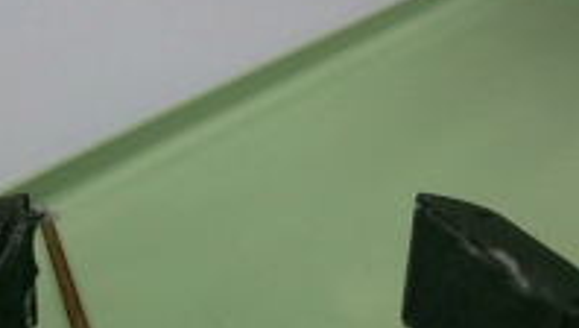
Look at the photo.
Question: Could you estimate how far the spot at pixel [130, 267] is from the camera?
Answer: Close to 0.205 m.

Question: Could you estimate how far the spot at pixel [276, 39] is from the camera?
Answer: Close to 0.312 m.

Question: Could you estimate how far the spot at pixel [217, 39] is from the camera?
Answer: Close to 0.307 m.

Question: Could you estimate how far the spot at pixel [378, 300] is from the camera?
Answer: Close to 0.211 m.

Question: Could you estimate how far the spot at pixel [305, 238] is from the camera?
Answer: Close to 0.225 m.

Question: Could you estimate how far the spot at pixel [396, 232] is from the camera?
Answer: Close to 0.233 m.

